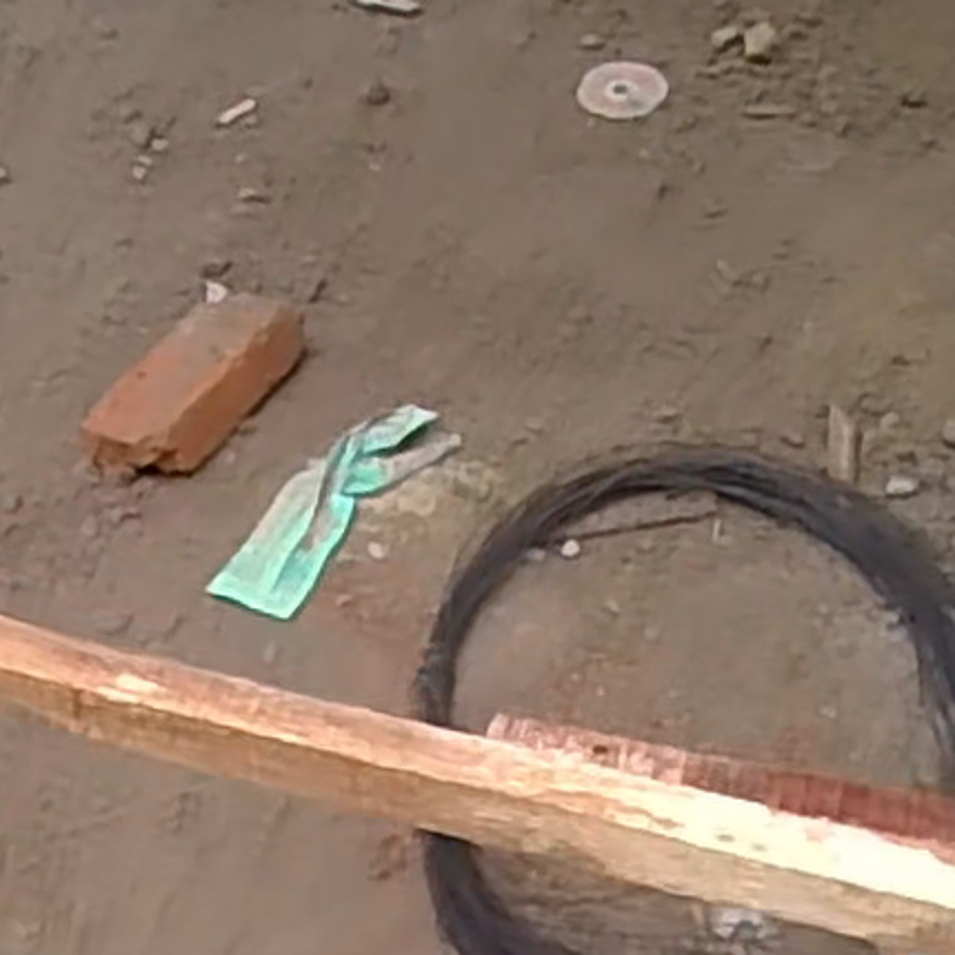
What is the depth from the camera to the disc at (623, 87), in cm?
135.9
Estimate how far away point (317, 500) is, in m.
0.997
